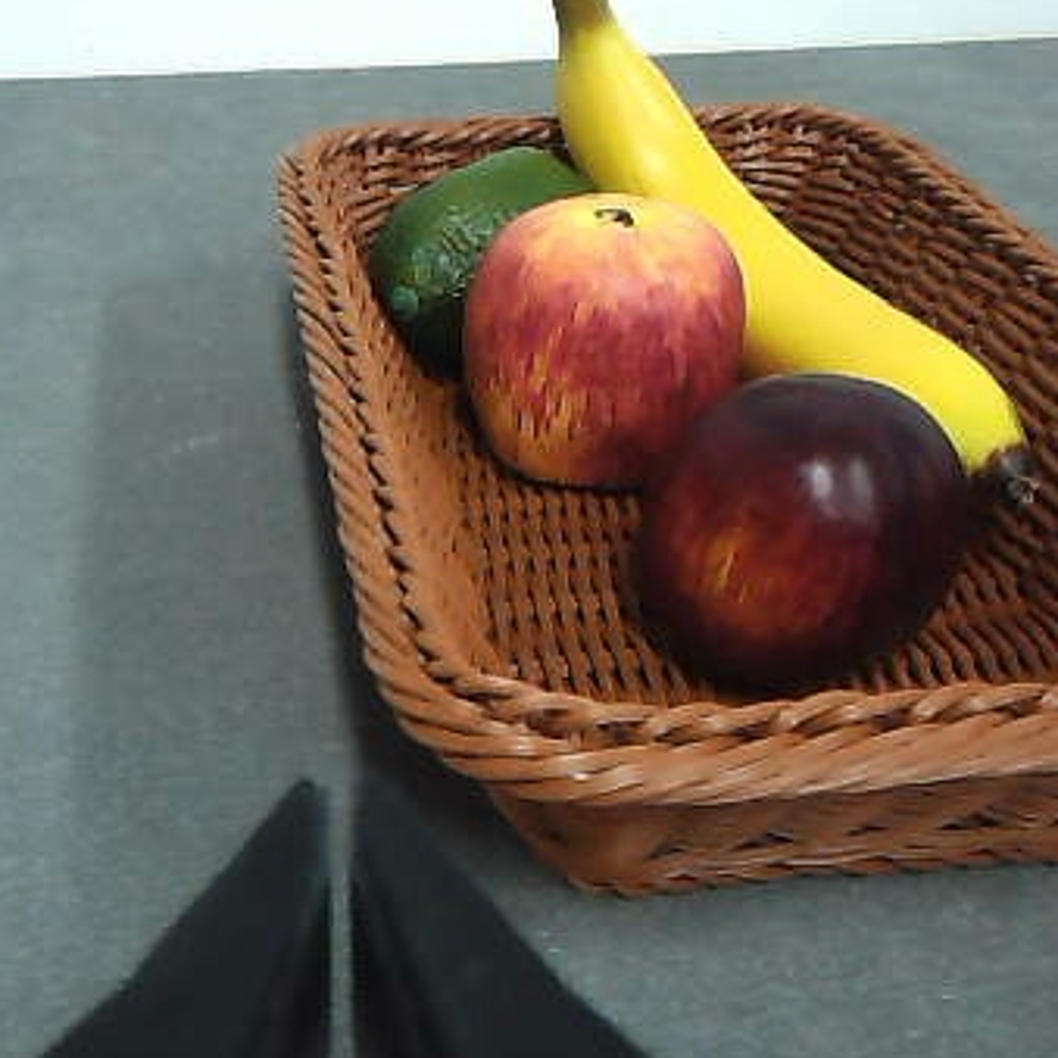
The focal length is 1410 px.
Edge to edge, the dark maroon plum @ (803, 529) spans 5.7 centimetres.
Out of the brown wicker basket @ (788, 741) and the red-orange apple-like fruit @ (600, 338), closest to the camera is the brown wicker basket.
Measured from the camera, the closer of the green fruit @ (450, 238) and the dark maroon plum @ (803, 529) is the dark maroon plum.
